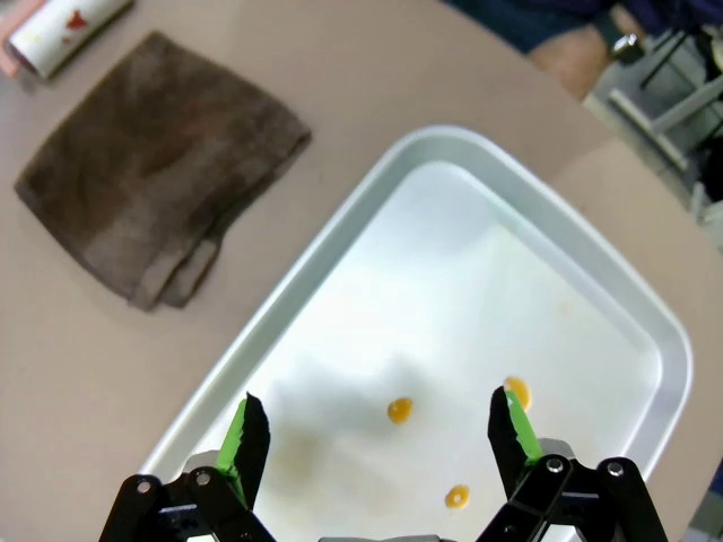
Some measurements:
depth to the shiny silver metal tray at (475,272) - 25.9 centimetres.
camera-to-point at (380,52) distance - 28.2 centimetres.
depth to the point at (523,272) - 26.4 centimetres.
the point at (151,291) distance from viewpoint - 21.9 centimetres.
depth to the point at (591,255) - 26.3 centimetres.
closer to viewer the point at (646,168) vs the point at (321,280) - The point at (321,280).
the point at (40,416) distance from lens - 20.7 centimetres.
